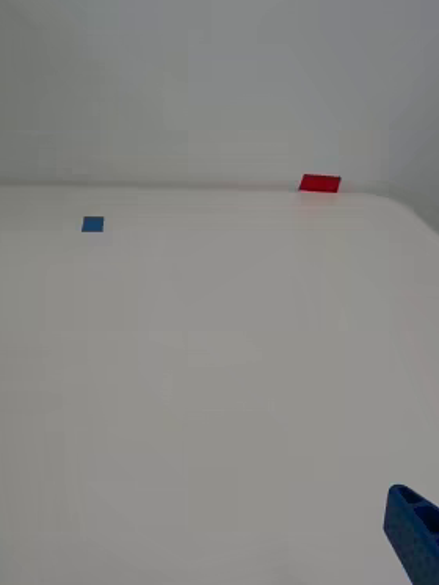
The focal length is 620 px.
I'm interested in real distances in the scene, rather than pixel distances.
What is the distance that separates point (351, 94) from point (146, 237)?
27.6cm

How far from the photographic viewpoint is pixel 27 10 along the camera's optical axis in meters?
0.569

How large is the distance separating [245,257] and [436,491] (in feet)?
0.895

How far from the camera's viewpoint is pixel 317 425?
1.117ft

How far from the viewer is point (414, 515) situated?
14.1 centimetres

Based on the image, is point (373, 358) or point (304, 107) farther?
point (304, 107)

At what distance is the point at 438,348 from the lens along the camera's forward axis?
0.430 m

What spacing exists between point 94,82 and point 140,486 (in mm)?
452

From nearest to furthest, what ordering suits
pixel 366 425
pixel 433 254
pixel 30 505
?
pixel 30 505 < pixel 366 425 < pixel 433 254

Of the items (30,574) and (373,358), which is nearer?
(30,574)

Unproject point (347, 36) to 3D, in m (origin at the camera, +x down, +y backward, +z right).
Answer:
(-0.249, -0.634, 0.124)

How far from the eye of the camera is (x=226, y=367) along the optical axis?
1.251 feet

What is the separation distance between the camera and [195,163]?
0.671 meters

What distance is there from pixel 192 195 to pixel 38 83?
18.9cm

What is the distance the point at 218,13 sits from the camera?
60.2 centimetres

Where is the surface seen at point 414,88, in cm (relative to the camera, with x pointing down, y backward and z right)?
(-20.9, -67.1, 19.9)

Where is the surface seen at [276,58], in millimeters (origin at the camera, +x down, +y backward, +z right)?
(-230, -632, 55)

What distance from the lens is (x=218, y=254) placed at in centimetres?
53.0

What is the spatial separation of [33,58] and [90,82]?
0.057 metres

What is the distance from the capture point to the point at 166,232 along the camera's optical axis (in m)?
0.562

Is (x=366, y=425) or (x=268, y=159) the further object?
(x=268, y=159)

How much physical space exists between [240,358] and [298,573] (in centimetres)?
16.0

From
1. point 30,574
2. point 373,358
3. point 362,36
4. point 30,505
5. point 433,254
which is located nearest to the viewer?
point 30,574
